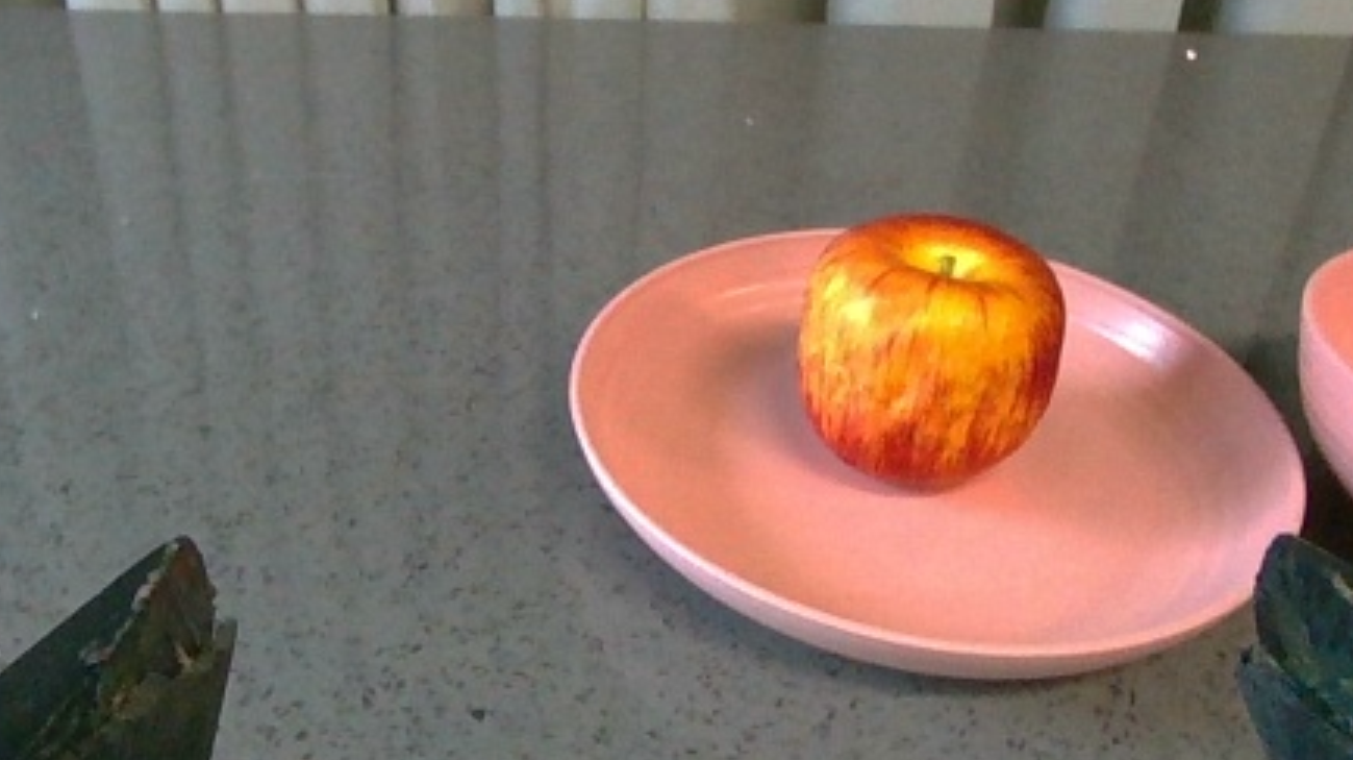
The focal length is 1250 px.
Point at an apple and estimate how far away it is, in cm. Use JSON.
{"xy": [929, 345], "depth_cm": 30.7}
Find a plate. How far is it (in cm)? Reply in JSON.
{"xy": [1117, 533], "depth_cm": 32.7}
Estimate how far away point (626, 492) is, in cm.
30.4
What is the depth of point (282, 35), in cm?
68.1
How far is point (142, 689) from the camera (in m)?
0.083
